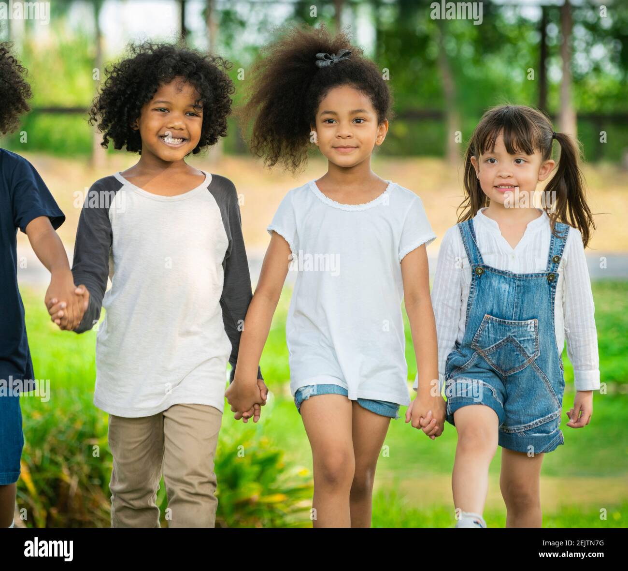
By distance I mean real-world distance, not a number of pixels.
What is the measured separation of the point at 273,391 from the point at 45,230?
3.45m

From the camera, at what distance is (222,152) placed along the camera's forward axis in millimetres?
8383

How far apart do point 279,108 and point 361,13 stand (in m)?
5.83

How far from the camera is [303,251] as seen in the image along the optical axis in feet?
9.37

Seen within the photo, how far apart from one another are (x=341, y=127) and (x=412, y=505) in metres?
2.29

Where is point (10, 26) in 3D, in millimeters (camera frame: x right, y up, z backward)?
(-2809, 2399, -7879)

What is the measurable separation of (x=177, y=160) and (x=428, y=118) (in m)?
6.17

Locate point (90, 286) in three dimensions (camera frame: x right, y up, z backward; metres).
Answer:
(-0.68, 0.00, -2.59)

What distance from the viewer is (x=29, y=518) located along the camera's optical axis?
12.3ft

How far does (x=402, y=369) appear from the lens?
9.25 feet

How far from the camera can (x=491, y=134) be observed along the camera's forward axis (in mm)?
2953

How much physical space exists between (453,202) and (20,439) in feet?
22.0

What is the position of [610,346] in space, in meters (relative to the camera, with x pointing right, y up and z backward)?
(2.31, -0.47, -6.61)

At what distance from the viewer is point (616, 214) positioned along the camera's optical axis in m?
8.75

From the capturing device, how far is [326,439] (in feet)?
8.75

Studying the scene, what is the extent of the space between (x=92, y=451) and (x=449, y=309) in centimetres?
186

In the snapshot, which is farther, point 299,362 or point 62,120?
point 62,120

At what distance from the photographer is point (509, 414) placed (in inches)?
111

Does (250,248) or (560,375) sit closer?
(560,375)

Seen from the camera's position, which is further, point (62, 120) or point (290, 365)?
point (62, 120)
